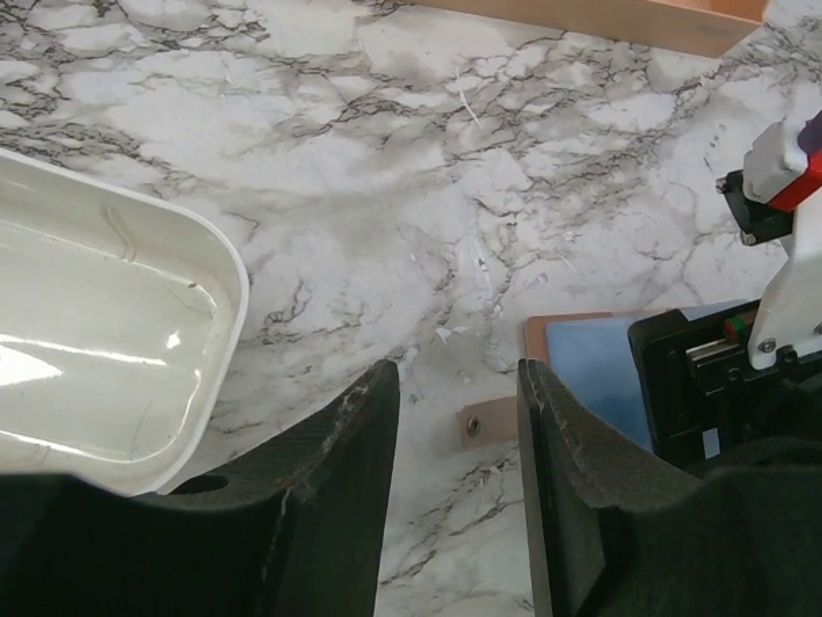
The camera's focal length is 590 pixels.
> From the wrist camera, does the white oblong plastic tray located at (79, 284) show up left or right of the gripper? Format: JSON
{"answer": "left"}
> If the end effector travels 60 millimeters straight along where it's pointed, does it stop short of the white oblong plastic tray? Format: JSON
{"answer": true}
